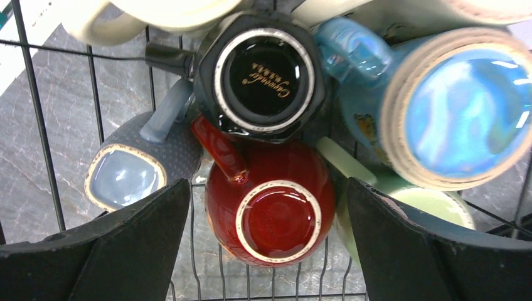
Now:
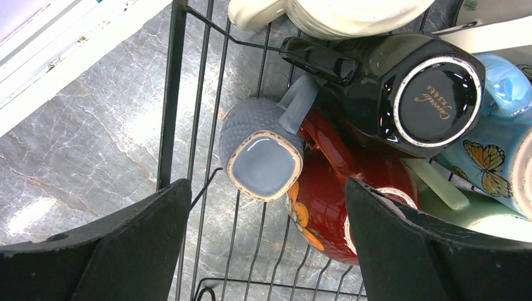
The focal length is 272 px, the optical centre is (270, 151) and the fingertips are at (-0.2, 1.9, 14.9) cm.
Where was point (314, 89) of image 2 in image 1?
[184, 91]
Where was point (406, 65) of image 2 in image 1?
[217, 48]
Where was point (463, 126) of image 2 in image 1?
[304, 100]
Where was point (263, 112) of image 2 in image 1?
[131, 125]
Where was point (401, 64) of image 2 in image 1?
[214, 47]
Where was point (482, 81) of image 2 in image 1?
[312, 48]
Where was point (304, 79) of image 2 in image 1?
[176, 84]
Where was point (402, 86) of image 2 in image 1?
[218, 70]
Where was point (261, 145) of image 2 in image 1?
[116, 160]
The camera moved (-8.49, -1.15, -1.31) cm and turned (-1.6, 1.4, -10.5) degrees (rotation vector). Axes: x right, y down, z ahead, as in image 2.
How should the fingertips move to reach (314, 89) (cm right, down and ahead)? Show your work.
In image 1: (184, 91)
Lens distortion: small
With the camera's turn undone = (184, 91) rotated by (1.6, -1.4, 10.5) degrees = (189, 67)
Shift in x = 189 − 314 = -125 px
Pixels from centre = 189 − 270 = -81 px
Depth = (focal length × move right − pixels from centre × move ahead) / shift = (272 × (-8.49) − (-81) × (-1.31)) / (-125) = (-2309.28 − 106.11) / (-125) = -2415.39 / (-125) = 19.3 cm
Right of the camera = (x − centre x) × depth / focal length = (314 − 270) × 19.3 / 272 = 3.1 cm
Down from the camera = (y − centre y) × depth / focal length = (89 − 151) × 19.3 / 272 = -4.4 cm
From the fingertips = (right, down, depth) − fingertips = (3.1, -4.4, 19.3) − (-0.2, 1.9, 14.9) = (3.3, -6.3, 4.4) cm
Between the fingers? no
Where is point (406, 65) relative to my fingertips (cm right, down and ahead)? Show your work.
In image 1: (217, 48)
Lens distortion: small
With the camera's turn undone = (217, 48) rotated by (1.6, -1.4, 10.5) degrees = (230, 30)
Shift in x = 230 − 406 = -176 px
Pixels from centre = 230 − 270 = -40 px
Depth = (focal length × move right − pixels from centre × move ahead) / shift = (272 × (-8.49) − (-40) × (-1.31)) / (-176) = (-2309.28 − 52.4) / (-176) = -2361.68 / (-176) = 13.4 cm
Right of the camera = (x − centre x) × depth / focal length = (406 − 270) × 13.4 / 272 = 6.7 cm
Down from the camera = (y − centre y) × depth / focal length = (65 − 151) × 13.4 / 272 = -4.2 cm
From the fingertips = (right, down, depth) − fingertips = (6.7, -4.2, 13.4) − (-0.2, 1.9, 14.9) = (6.9, -6.1, -1.5) cm
Between the fingers? no
